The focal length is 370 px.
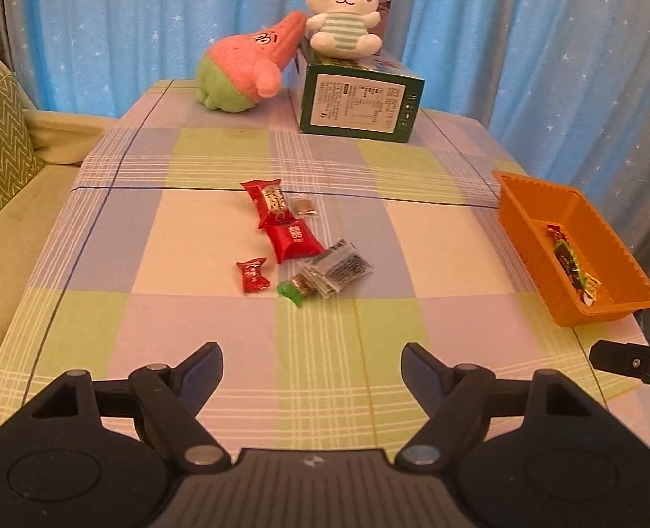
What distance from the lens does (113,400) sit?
0.083 m

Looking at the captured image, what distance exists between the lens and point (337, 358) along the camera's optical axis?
32.2cm

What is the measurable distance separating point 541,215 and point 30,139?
145.2cm

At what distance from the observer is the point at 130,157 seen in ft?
1.571

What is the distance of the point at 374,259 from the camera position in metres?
0.422

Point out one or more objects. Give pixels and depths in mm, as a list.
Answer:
- tabletop [204, 222]: 413 mm

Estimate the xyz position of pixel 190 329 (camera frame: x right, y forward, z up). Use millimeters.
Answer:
(-120, 316, -59)

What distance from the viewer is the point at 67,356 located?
0.265 m

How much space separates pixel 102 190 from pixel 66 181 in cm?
74.5

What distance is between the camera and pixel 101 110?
1045mm

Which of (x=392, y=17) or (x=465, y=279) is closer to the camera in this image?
(x=465, y=279)

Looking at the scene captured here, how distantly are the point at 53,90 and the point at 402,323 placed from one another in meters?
1.402

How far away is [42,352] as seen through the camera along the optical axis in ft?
0.848

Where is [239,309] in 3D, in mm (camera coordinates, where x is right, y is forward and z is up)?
(-80, 341, -42)

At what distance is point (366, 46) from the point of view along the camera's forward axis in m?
0.527

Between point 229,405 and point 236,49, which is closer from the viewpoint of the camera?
point 229,405

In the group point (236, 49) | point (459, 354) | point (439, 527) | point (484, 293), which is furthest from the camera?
point (236, 49)

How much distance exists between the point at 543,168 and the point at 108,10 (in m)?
1.387
